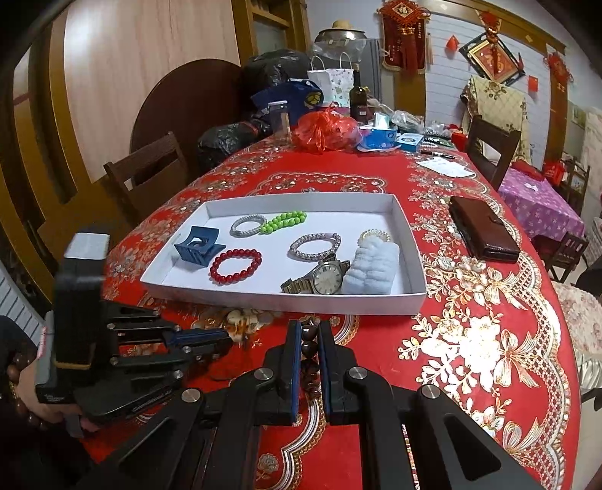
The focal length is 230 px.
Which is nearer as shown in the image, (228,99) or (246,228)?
(246,228)

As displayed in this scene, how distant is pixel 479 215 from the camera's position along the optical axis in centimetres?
31.2

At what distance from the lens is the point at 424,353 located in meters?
0.17

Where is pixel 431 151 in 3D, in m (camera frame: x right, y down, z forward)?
(0.450, -0.337, 0.687)

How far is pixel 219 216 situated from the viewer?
16.25 inches

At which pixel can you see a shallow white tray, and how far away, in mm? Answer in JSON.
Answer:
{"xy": [410, 241], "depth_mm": 257}

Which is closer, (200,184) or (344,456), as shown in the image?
(344,456)

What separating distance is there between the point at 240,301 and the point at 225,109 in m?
1.42

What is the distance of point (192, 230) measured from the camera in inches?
13.22

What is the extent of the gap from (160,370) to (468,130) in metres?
3.02

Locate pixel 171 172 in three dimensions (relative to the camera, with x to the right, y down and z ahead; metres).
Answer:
(-0.575, -0.335, 0.902)

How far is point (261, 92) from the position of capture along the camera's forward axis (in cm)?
81.7

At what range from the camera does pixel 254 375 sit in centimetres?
7.4

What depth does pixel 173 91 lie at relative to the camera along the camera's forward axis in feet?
3.04

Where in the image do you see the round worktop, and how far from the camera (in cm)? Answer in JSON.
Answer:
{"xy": [473, 340], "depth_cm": 17.2}

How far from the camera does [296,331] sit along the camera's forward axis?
0.347 ft

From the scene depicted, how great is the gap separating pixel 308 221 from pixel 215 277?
0.17 metres

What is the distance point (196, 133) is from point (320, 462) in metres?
1.38

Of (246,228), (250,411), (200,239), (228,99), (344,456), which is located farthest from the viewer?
(228,99)
